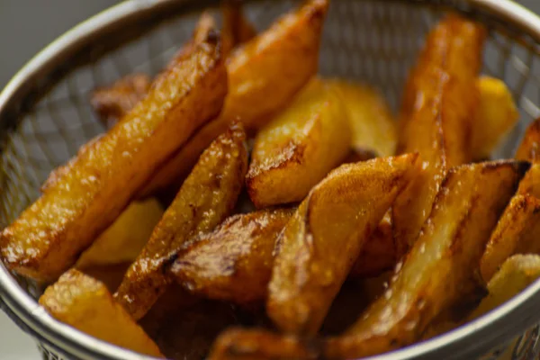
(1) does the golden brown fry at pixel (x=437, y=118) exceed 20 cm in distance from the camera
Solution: Yes
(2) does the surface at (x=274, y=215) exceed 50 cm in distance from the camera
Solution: No
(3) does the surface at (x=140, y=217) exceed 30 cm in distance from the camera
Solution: No
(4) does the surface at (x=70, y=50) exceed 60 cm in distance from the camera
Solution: No
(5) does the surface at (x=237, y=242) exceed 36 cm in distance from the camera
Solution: No
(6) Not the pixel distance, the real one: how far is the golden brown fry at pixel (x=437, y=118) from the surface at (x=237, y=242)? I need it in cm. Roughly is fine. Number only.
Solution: 6
